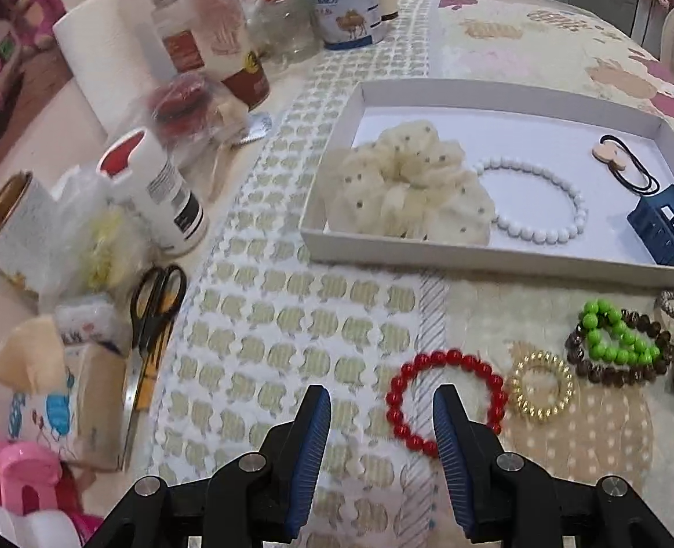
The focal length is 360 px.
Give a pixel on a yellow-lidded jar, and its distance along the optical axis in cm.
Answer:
[190, 24], 30.6 cm

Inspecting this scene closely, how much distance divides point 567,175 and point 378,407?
0.789ft

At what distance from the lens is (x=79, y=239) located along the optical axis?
0.242 m

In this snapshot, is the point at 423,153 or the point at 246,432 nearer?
the point at 246,432

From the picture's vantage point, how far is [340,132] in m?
0.296

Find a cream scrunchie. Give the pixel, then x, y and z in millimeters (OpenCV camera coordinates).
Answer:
(412, 186), at (50, -61, 236)

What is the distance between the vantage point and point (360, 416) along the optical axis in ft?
0.617

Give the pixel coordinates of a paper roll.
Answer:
[98, 59]

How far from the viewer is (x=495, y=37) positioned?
43.4cm

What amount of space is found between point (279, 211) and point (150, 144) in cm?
12.1

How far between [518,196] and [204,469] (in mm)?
293

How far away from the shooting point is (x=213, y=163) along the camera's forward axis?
33.9cm

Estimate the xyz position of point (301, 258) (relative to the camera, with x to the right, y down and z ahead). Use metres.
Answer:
(-0.026, -0.012, 0.260)

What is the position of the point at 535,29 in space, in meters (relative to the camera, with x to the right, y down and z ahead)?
(0.327, -0.446, 0.449)

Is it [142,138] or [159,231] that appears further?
[159,231]

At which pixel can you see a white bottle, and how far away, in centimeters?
[156, 192], 24.4 centimeters

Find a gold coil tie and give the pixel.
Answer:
(542, 358)

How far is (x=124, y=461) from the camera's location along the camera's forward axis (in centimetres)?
20.2

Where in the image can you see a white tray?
(498, 261)

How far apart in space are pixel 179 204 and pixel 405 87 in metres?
0.242

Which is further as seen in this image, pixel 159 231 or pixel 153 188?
pixel 159 231

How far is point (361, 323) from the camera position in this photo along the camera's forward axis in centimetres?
21.9

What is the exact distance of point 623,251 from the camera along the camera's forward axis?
0.199 metres
